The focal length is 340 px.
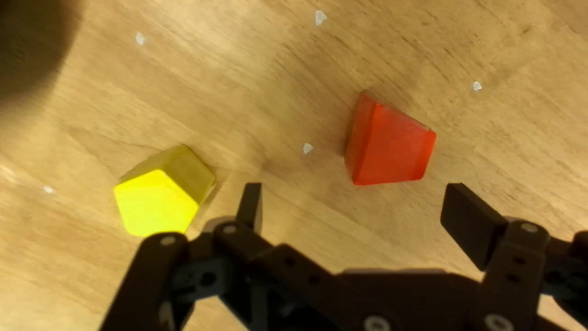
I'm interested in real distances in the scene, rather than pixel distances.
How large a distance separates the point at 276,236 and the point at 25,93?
16.1cm

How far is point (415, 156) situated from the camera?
15.4 centimetres

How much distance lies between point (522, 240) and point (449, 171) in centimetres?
10.0

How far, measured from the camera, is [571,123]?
0.20m

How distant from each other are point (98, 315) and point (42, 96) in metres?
0.15

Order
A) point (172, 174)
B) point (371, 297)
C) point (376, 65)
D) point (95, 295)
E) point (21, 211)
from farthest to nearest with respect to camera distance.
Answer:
point (95, 295) > point (21, 211) > point (376, 65) > point (172, 174) > point (371, 297)

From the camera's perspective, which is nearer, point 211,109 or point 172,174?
point 172,174

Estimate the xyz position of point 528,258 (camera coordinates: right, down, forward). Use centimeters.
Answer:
(6.4, 2.5, 9.3)

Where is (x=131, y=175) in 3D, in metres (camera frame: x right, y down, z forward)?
(-0.079, 0.004, 0.162)

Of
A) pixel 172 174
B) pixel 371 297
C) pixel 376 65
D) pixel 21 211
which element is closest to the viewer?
pixel 371 297

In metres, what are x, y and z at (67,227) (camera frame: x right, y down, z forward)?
(-0.141, 0.037, 0.209)

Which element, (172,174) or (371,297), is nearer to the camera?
(371,297)

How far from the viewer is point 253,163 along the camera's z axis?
198 mm

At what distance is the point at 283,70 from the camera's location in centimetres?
18.0

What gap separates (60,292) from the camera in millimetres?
227

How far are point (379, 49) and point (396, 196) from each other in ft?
0.29

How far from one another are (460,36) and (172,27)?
14.9 centimetres

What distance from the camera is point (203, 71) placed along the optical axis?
17.9 centimetres

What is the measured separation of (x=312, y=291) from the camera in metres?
0.08

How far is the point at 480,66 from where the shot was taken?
0.18 metres

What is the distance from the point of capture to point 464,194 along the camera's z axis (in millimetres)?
143

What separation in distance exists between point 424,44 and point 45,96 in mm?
204

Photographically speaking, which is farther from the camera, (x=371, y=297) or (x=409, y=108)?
(x=409, y=108)
